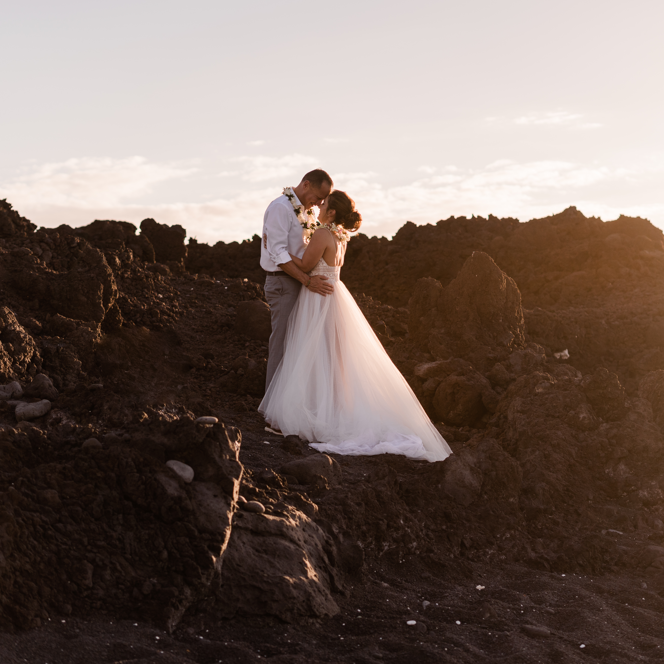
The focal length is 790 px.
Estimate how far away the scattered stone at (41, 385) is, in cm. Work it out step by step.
Edges: (24, 392), (58, 392)
Actual size: about 31.0 cm
Apparent size = 58 - 24 = 34 px
Distance = focal length * actual size / apparent size = 790 * 31.0 / 34 = 720.3 cm
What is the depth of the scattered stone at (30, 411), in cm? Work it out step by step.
Edges: (15, 413), (50, 407)
Actual size: about 30.4 cm
Apparent size = sqrt((50 - 15)^2 + (413 - 407)^2) = 36 px
Distance = focal length * actual size / apparent size = 790 * 30.4 / 36 = 667.1 cm
